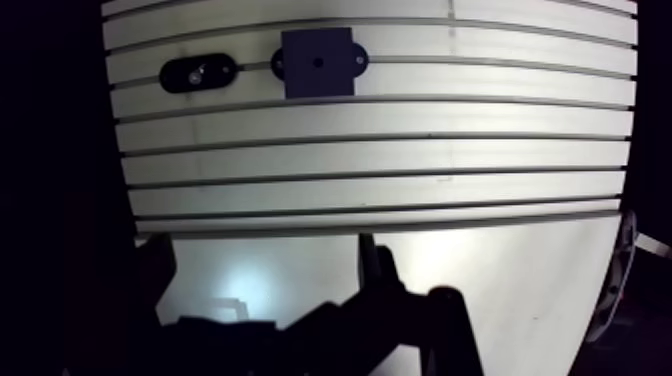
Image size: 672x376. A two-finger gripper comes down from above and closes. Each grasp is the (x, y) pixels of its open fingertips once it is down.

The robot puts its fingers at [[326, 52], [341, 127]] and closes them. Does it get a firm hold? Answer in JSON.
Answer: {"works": false, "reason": "finger_hits_object"}

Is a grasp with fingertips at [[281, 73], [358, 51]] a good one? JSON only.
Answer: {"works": true}

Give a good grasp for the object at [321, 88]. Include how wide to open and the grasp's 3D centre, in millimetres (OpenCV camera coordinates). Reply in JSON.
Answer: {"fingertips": [[279, 64], [358, 61]], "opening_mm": 90, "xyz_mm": [-15, -154, 415]}

